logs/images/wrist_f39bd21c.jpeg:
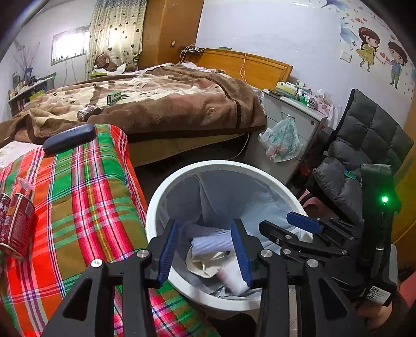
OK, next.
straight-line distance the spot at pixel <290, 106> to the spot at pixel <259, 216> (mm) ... 755
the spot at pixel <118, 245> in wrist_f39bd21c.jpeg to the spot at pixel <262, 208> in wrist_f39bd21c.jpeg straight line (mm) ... 250
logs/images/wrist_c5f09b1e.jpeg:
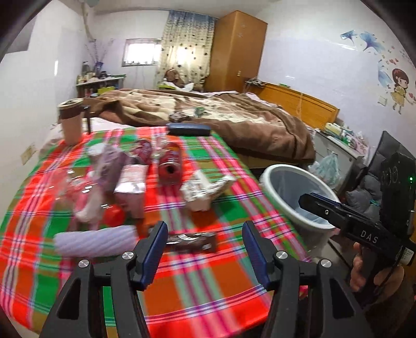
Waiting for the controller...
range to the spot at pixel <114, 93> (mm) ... 1215
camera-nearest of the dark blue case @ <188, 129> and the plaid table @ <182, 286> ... plaid table
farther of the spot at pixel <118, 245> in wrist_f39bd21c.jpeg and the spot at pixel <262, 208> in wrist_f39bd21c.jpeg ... spot at pixel <262, 208> in wrist_f39bd21c.jpeg
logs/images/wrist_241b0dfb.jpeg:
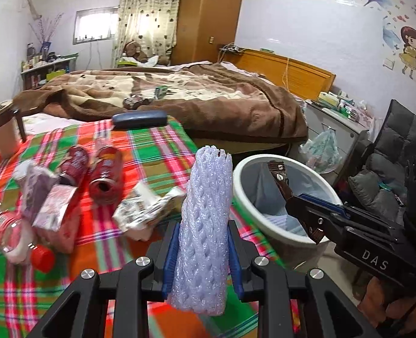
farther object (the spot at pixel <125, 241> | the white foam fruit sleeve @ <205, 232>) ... spot at pixel <125, 241>
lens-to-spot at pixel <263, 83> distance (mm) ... 1176
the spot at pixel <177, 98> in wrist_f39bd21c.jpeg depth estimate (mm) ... 647
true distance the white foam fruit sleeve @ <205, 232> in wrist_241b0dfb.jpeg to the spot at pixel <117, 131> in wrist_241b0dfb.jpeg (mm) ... 399
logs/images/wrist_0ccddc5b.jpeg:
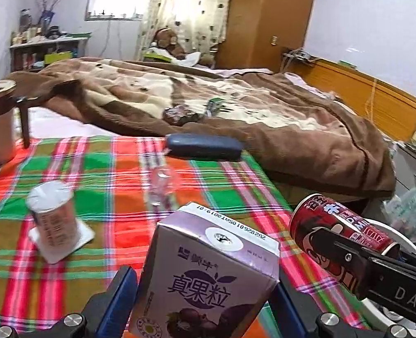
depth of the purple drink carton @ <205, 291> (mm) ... 91
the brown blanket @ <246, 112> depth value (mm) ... 1059
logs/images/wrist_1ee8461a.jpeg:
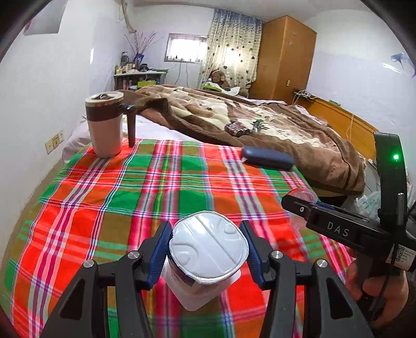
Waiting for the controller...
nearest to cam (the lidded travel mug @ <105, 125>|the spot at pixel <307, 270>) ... spot at pixel <307, 270>
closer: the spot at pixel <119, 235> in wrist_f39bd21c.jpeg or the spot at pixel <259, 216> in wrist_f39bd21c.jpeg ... spot at pixel <119, 235> in wrist_f39bd21c.jpeg
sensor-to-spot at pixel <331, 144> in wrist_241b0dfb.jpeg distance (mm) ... 870
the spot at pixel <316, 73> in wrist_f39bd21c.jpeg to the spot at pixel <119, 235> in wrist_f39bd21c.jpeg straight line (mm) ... 1441
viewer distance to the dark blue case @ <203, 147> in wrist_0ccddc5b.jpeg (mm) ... 455
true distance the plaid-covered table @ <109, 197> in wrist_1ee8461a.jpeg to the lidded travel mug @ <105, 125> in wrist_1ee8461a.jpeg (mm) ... 147
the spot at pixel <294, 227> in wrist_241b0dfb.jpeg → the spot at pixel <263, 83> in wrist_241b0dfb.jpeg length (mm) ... 1092
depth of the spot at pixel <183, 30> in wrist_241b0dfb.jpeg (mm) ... 1976
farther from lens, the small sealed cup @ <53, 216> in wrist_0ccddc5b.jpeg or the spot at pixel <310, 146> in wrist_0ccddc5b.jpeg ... spot at pixel <310, 146> in wrist_0ccddc5b.jpeg
